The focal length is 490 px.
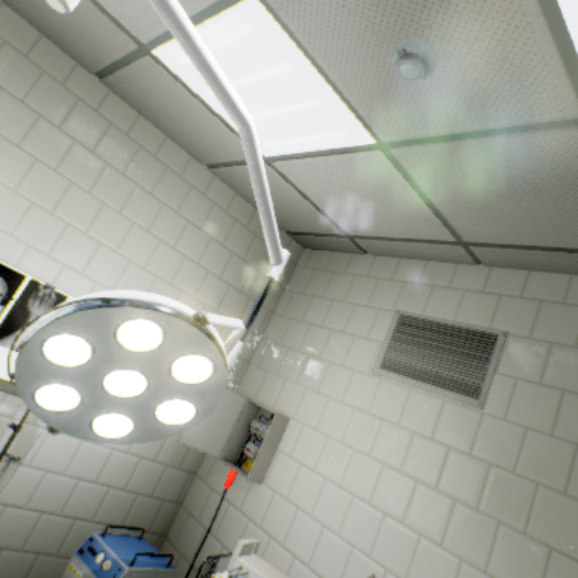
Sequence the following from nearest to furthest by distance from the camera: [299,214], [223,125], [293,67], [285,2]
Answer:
[285,2] < [293,67] < [223,125] < [299,214]

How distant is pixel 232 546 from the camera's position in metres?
3.62

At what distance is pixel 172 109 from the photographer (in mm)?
3162

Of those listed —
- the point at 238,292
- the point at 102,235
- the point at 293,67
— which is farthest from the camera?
the point at 238,292

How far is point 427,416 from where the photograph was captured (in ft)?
10.1

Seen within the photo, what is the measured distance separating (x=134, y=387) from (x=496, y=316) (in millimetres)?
2364

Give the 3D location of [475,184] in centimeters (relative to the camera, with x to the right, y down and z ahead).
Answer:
(96, -54, 244)

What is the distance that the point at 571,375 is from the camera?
2.64m

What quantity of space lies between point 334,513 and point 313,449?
0.45 m

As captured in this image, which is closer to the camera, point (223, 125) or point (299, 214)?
point (223, 125)

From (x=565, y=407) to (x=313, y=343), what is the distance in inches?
74.9

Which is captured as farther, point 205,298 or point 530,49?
point 205,298

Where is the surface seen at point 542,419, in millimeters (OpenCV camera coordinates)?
(1360, 687, 2640)

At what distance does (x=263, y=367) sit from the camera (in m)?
4.27

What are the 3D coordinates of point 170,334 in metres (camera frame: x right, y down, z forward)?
(-0.34, 0.12, 1.41)

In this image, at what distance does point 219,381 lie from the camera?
1.57 metres

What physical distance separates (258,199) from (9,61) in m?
2.18

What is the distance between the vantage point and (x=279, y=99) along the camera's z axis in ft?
8.19

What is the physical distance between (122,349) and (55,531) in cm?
279

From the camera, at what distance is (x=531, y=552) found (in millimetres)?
2423

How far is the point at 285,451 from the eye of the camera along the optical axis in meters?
3.69

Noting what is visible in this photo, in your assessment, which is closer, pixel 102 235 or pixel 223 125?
pixel 223 125

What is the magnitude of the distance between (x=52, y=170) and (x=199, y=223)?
114cm
